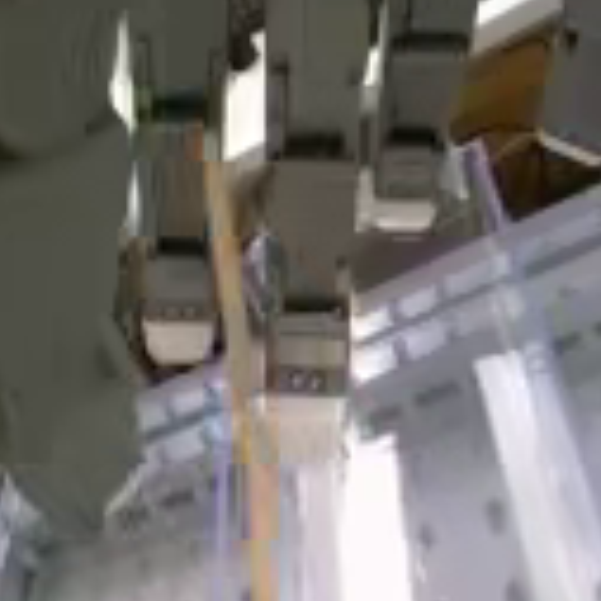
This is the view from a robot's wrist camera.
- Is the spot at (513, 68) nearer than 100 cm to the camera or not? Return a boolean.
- false
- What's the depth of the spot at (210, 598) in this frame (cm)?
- About 27.2 cm.
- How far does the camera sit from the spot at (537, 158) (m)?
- Looks like 1.525 m.
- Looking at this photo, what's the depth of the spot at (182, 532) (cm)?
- Somewhere near 30.4 cm.
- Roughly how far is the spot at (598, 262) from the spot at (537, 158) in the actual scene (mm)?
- Close to 1342 mm.
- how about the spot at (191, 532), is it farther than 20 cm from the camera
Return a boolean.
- true
